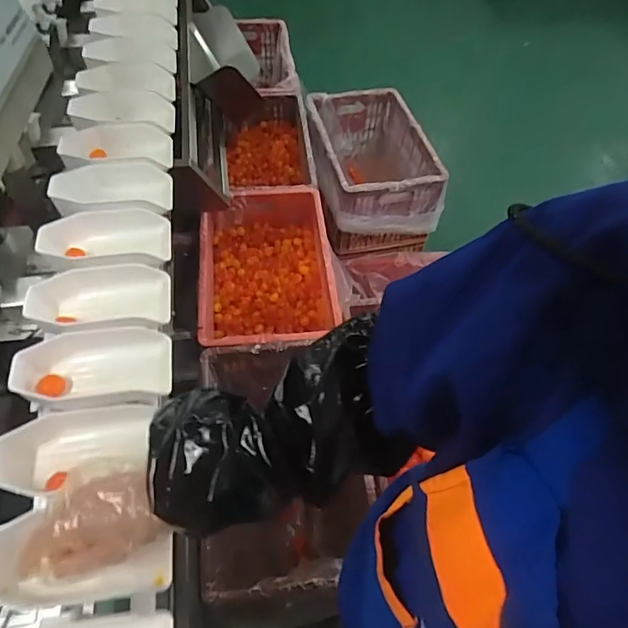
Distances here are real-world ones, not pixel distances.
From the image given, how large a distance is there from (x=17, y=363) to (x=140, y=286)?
0.174 metres

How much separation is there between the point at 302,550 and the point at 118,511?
70.6 centimetres

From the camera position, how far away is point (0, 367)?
108.6 centimetres

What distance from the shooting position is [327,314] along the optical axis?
1.237 meters

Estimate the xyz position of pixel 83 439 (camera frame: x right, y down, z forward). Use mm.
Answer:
(-259, 142, 560)

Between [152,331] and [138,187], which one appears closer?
[152,331]

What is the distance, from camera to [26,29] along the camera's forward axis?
0.698m

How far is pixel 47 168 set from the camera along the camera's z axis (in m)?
1.018

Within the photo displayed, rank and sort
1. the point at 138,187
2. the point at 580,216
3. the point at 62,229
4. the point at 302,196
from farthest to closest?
the point at 302,196, the point at 138,187, the point at 62,229, the point at 580,216

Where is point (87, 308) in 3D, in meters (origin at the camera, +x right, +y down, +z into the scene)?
(-0.305, -0.008, 0.671)

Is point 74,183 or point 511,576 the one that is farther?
point 74,183

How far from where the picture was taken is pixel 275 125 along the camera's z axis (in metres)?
1.628

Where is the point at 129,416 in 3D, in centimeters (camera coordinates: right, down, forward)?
(-21.0, 11.7, 56.7)

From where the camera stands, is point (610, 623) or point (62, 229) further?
point (62, 229)

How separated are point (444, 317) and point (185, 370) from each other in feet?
3.261

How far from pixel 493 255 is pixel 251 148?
1445mm

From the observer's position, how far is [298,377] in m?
0.420

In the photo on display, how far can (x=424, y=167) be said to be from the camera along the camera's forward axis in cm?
148.2

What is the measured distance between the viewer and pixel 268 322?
1.207 meters

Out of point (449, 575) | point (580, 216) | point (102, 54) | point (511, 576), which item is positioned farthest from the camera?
point (102, 54)

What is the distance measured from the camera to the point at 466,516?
0.293 metres

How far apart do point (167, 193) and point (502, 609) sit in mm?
726

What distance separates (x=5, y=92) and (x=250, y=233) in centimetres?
72.0
